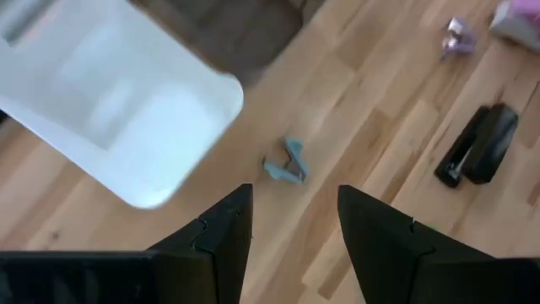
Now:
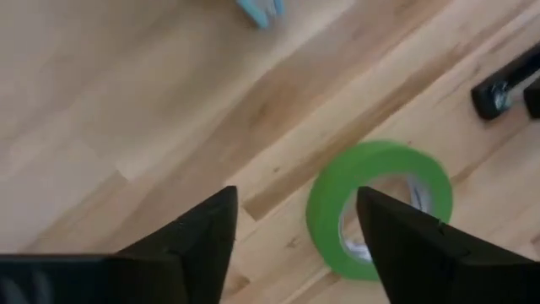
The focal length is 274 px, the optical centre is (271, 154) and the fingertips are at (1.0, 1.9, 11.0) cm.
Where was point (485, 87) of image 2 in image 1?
[441, 168]
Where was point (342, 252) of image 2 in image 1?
out of view
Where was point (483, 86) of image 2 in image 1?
[439, 168]
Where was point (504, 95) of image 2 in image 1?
[454, 171]
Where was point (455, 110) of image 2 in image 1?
[429, 187]
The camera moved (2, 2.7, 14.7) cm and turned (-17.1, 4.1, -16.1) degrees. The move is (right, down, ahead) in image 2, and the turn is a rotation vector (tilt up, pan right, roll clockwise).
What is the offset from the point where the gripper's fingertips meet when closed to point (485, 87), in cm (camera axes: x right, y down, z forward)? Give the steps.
In image 1: (441, 168)
Lens distortion: small
With the camera's turn undone = (441, 168) rotated by (17.1, -4.1, 16.1) degrees = (417, 130)
Parallax in x = 417 - 485 = -68 px
Pixels from centre = 417 - 271 = 146 px
Depth = (focal length × move right - pixels from centre × move ahead) / parallax = (274 × 2 - 146 × 14.7) / (-68) = (548 - 2146.2) / (-68) = -1598.2 / (-68) = 23.5 cm
Right of the camera ≈ 18.6 cm
Down from the camera ≈ -5.8 cm
Offset = (right, down, depth) - fingertips = (18.6, -5.8, 23.5) - (1.0, 1.9, 11.0) = (17.6, -7.7, 12.5) cm
If I closed now, would that point be between the fingertips? no
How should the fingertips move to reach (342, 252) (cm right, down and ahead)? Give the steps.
In image 1: out of view, so can't triangulate
Depth by eye ≈ 23.0 cm
Right of the camera = (x - centre x) × depth / focal length = (342 - 271) × 23.0 / 274 = 6.0 cm
Down from the camera = (y - centre y) × depth / focal length = (252 - 154) × 23.0 / 274 = 8.2 cm
Offset = (right, down, depth) - fingertips = (6.0, 8.2, 23.0) - (1.0, 1.9, 11.0) = (5.0, 6.3, 12.0) cm
If I closed now, would that point be between the fingertips? no
